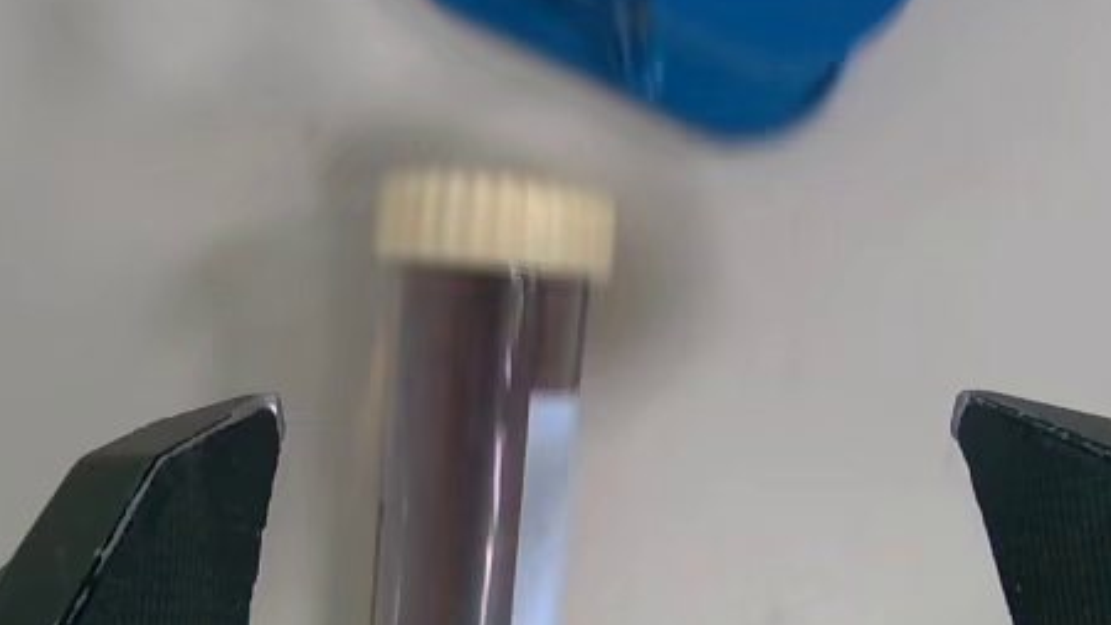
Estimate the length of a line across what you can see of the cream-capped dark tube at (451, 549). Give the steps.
Physical size ≈ 2.7 cm
Opposite edges: (378, 543), (565, 560)
Size in the image = √((565 − 378)² + (560 − 543)²) = 188 px
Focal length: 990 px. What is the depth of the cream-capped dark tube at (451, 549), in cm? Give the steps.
Depth = focal length × physical size ÷ size in the image = 990 × 2.7 ÷ 188 = 14.2 cm
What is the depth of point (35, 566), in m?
0.066
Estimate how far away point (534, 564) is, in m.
0.141
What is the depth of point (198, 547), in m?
0.080
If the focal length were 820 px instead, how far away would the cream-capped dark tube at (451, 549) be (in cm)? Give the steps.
Depth = focal length × physical size ÷ size in the image = 820 × 2.7 ÷ 188 = 11.8 cm
